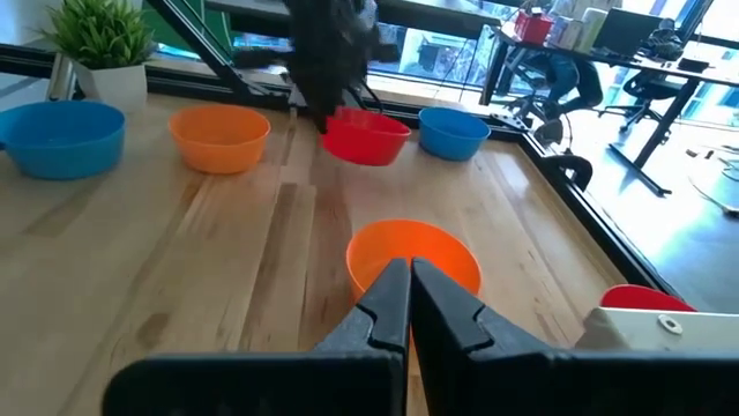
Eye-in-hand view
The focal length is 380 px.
Q1. Along the viewing direction, how far away is the spot at pixel column 579, row 251?
[A] 70 centimetres
[B] 46 centimetres
A1. B

Q2. Along the viewing direction, how far away is the spot at pixel column 673, row 217?
[A] 453 centimetres
[B] 245 centimetres
A2. B

Q3. Along the viewing direction, how far away is the spot at pixel column 716, row 369?
[A] 1 centimetre
[B] 5 centimetres
[C] 3 centimetres
[D] 2 centimetres
A3. C

Q4. Along the viewing direction, how far away is the spot at pixel column 528, row 83?
[A] 328 centimetres
[B] 3477 centimetres
[C] 1582 centimetres
[D] 720 centimetres
A4. A

Q5. Along the viewing direction, how far away is the spot at pixel column 129, row 188?
[A] 41 centimetres
[B] 328 centimetres
[C] 82 centimetres
[D] 163 centimetres
A5. A

Q6. Along the viewing direction, how far away is the spot at pixel column 552, row 298?
[A] 39 centimetres
[B] 20 centimetres
[C] 76 centimetres
[D] 147 centimetres
A6. A

